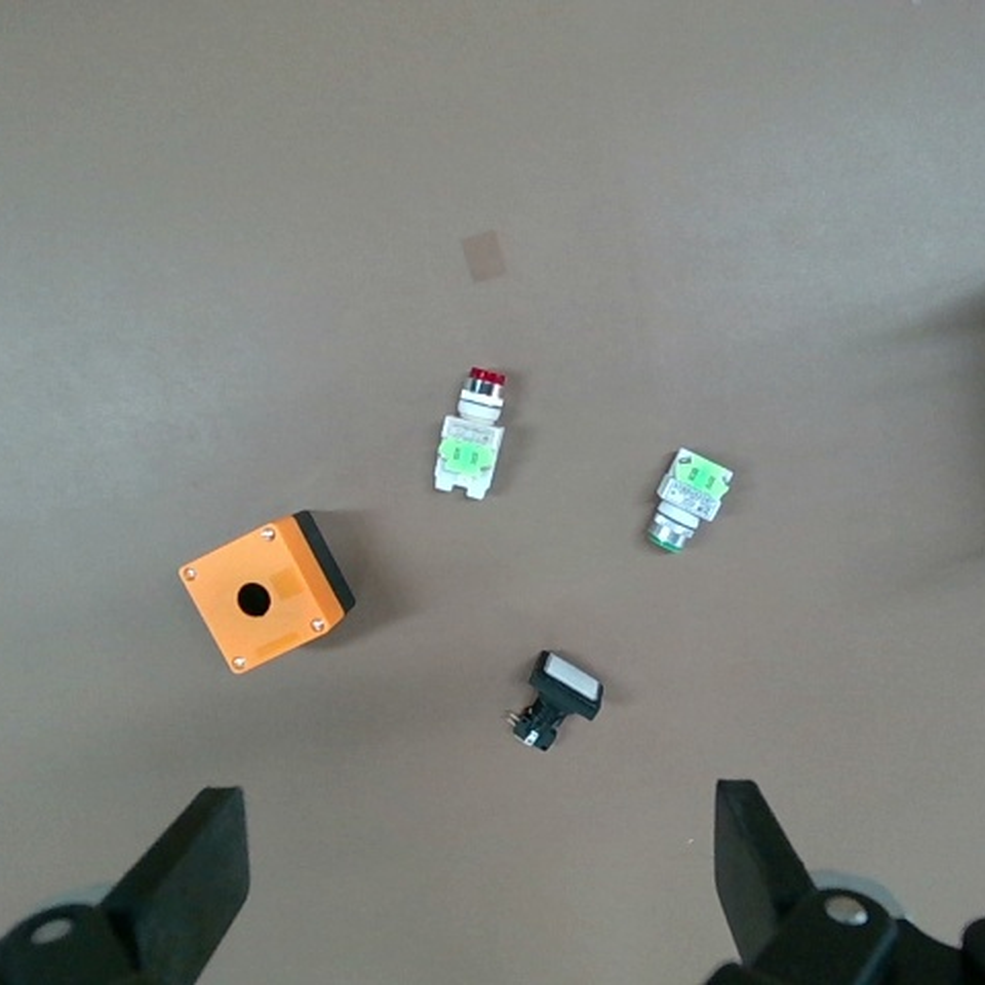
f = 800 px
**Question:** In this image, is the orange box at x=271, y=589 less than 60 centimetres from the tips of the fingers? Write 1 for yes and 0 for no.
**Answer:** 1

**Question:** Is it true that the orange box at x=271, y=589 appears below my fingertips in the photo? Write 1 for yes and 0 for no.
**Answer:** 0

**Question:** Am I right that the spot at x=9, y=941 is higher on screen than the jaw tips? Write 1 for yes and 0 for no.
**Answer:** 0

